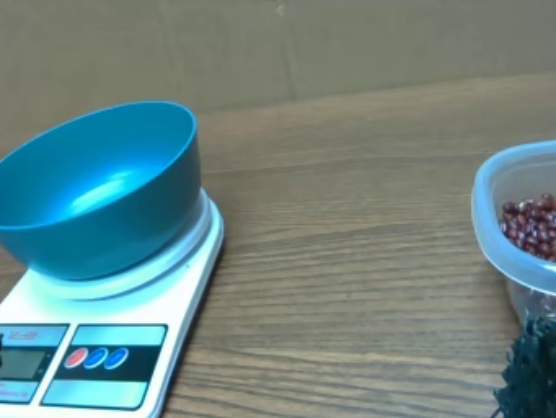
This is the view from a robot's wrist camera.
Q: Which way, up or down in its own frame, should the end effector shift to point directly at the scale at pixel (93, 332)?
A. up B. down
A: B
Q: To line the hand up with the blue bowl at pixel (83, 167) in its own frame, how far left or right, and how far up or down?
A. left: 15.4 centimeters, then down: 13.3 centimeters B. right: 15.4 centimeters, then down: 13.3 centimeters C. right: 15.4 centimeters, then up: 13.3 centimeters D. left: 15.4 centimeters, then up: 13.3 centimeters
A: A
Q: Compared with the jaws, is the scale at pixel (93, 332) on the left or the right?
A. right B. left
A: B
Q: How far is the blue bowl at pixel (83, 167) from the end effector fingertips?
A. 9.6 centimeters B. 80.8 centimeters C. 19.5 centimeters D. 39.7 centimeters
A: D
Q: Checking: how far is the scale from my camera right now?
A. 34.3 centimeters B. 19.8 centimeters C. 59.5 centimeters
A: A
